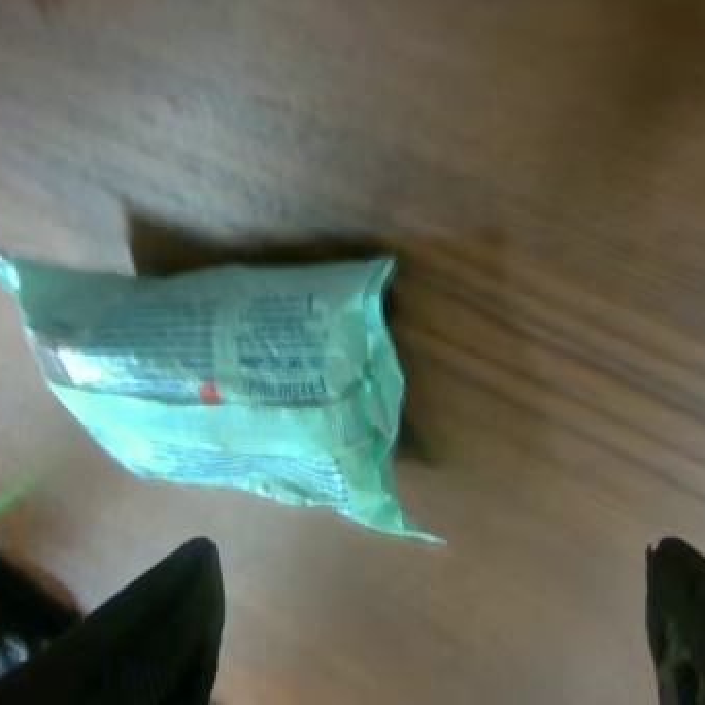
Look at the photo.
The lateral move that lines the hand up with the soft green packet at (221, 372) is 48 mm to the left.
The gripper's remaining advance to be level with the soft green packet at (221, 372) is 68 mm.
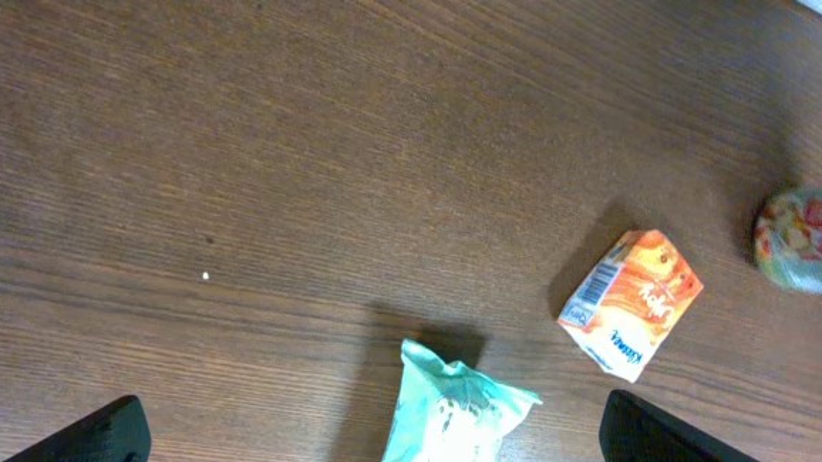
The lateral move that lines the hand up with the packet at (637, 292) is 146 mm to the right.
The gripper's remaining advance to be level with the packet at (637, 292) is 153 mm.
